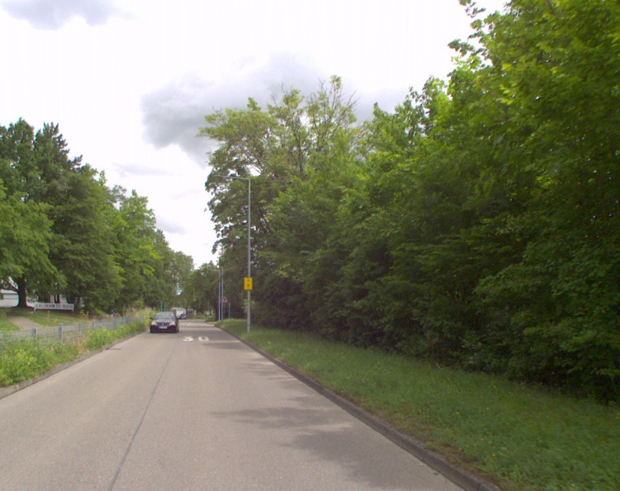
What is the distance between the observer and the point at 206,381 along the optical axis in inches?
407

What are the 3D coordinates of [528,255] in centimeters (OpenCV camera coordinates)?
(293, 17, 768)

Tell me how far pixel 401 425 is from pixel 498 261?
5.08m

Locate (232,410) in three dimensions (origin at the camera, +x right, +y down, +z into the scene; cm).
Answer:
(-116, 239, 751)

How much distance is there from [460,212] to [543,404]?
5.22 meters

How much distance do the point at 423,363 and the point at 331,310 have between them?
6991 mm

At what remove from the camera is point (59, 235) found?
4970 centimetres

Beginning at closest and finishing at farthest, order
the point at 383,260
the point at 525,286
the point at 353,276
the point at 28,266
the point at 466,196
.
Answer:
1. the point at 525,286
2. the point at 466,196
3. the point at 353,276
4. the point at 383,260
5. the point at 28,266

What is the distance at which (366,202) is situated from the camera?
15.7 metres

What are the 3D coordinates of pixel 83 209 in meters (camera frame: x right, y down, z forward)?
(-22.37, -3.58, 50.00)

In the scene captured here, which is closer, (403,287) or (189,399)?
(189,399)

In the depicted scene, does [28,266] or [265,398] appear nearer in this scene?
[265,398]

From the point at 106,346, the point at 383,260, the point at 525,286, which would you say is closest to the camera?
the point at 525,286

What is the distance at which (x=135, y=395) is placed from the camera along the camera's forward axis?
347 inches

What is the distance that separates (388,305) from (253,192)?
20869 millimetres

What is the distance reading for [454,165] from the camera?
10.3 metres

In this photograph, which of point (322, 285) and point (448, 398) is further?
point (322, 285)

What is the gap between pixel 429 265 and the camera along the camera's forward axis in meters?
11.8

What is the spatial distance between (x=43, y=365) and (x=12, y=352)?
1.47 metres

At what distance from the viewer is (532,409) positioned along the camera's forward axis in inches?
245

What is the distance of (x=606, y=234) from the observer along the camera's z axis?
7018mm

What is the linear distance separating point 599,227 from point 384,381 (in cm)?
346

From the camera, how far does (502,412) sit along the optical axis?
5775 mm
